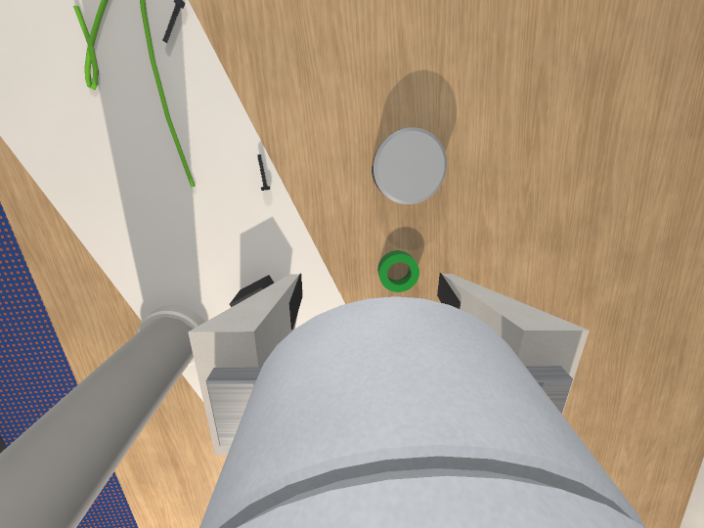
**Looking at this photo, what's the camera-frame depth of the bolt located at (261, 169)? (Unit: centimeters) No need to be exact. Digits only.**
38

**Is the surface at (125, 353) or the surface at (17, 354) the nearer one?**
surface at (125, 353)

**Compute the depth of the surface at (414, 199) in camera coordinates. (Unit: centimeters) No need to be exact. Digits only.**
38

